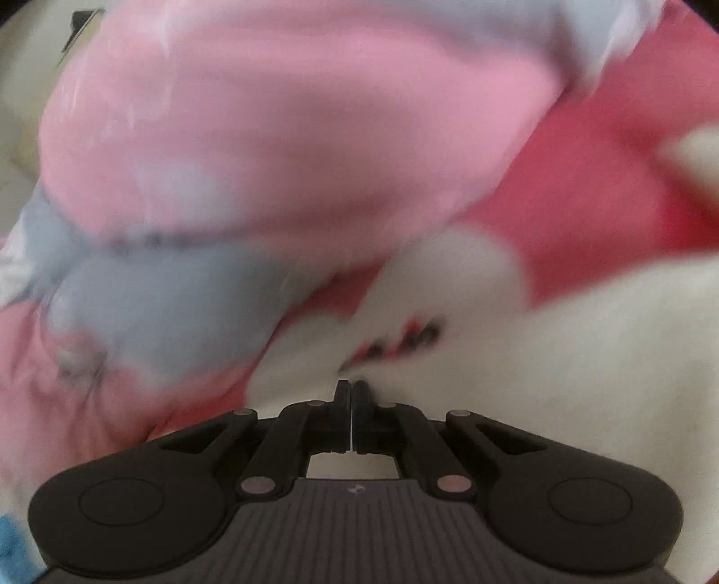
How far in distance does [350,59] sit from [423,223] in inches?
3.85

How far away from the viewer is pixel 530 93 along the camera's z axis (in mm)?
143

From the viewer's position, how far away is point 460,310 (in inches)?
5.85

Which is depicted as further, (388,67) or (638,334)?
(388,67)

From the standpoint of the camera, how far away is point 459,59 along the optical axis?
120 millimetres

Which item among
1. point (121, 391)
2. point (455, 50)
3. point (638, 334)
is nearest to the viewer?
point (638, 334)

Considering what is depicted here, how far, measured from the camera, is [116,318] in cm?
17.8

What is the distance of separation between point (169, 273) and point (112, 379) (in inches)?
6.59

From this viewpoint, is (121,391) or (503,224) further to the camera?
(121,391)

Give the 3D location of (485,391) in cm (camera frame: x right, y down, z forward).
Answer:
(5.0, 3.3, 12.4)

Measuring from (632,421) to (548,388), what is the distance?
36 mm

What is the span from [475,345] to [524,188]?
0.296 feet

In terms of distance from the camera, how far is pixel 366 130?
138 millimetres

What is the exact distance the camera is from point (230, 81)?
0.110 m

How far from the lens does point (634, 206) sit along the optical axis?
110mm

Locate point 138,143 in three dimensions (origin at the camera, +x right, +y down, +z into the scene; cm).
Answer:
(-11.1, -8.3, 12.9)

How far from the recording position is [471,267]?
15.5 centimetres
